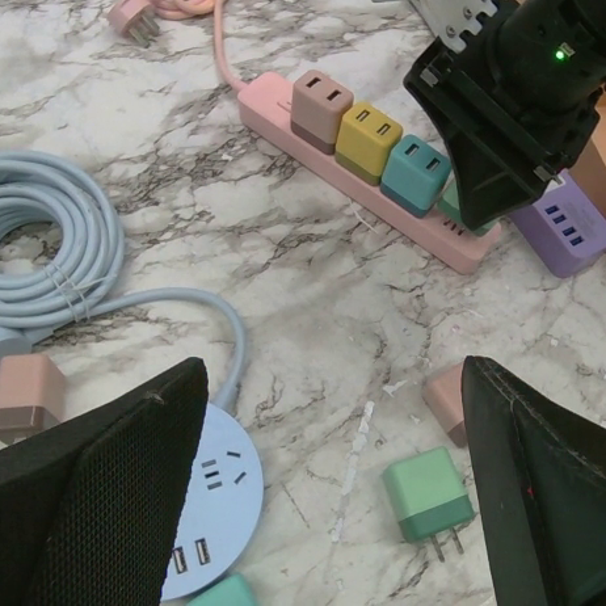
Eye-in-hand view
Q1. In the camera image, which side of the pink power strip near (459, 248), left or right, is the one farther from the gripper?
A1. right

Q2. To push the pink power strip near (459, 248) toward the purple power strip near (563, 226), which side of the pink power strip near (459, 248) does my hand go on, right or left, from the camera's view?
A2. left

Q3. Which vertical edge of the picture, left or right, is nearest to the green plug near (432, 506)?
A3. right

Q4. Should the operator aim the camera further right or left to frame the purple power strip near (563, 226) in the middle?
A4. right

